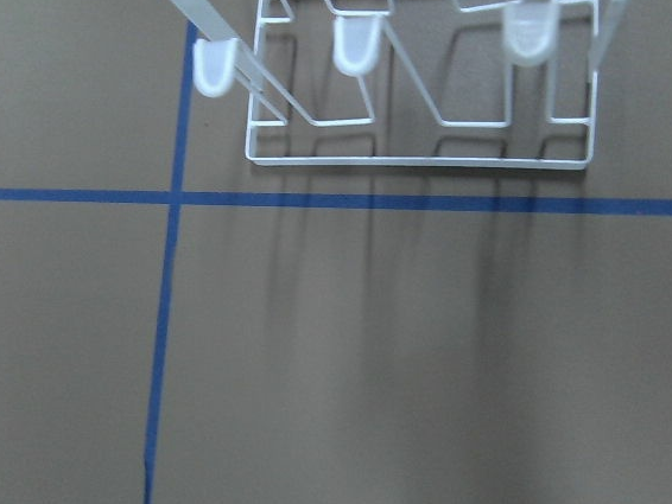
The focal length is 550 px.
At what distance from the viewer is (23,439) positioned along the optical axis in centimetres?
43.2

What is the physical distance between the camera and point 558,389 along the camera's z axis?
1.109ft

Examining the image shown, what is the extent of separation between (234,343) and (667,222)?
29.3 centimetres

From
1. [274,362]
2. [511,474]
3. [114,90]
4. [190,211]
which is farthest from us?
[114,90]

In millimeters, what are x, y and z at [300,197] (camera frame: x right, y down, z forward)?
(-25, -39, 393)

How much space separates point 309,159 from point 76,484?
0.304 meters

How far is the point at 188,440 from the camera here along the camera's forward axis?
0.396 m

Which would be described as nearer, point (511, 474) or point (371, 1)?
point (511, 474)

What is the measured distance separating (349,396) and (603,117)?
0.797 feet

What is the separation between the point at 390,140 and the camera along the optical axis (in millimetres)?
380

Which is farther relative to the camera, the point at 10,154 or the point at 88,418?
the point at 10,154

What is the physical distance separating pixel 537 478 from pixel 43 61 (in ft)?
1.631

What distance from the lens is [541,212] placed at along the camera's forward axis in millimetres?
351

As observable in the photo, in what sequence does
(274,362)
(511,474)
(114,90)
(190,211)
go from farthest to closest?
(114,90)
(190,211)
(274,362)
(511,474)

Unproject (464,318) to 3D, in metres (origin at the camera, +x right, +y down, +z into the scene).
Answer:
(0.083, 0.043, 0.356)

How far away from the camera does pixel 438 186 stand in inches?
14.54

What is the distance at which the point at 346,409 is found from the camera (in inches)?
14.55

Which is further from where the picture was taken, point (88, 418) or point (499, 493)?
point (88, 418)

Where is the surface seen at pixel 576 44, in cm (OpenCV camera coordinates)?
(15.5, -13.4, 35.7)

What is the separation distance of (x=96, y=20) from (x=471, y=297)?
1.236 feet

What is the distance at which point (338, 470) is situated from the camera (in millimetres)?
366

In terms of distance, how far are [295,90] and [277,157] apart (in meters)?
0.051

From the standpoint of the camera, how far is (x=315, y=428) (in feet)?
1.225
